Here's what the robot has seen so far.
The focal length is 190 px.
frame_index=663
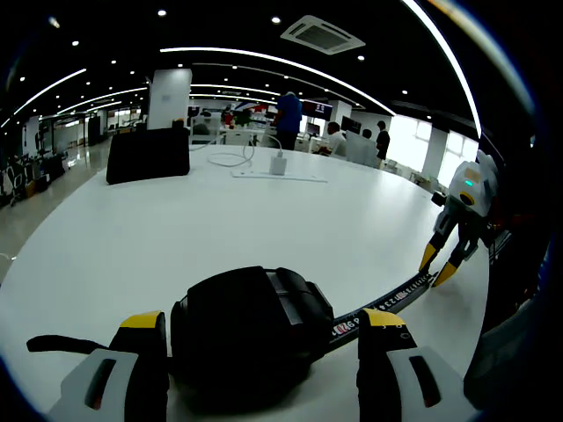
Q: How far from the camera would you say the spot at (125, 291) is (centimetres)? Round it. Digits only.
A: 13
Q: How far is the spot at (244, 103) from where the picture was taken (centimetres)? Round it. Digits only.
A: 537
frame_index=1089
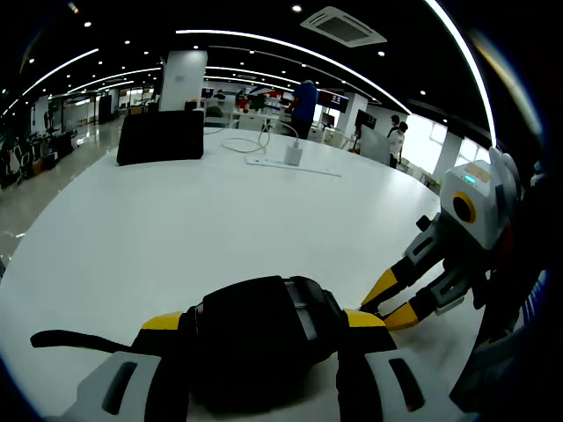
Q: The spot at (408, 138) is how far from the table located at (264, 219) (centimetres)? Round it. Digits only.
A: 665
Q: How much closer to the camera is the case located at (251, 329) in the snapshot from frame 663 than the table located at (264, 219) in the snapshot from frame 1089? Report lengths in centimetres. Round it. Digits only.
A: 21
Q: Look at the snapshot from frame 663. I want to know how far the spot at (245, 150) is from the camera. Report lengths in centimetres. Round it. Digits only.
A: 83
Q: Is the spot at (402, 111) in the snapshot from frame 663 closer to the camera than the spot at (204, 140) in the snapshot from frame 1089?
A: nope
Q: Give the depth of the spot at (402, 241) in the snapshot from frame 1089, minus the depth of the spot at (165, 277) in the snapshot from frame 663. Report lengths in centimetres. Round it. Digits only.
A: 15
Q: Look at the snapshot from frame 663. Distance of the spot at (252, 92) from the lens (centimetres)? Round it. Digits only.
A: 538
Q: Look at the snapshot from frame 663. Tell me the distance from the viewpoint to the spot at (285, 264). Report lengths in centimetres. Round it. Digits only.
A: 21
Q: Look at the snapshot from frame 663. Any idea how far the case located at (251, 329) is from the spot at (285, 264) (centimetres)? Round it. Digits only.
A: 16
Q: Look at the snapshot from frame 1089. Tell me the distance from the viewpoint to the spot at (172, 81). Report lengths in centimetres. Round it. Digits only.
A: 351
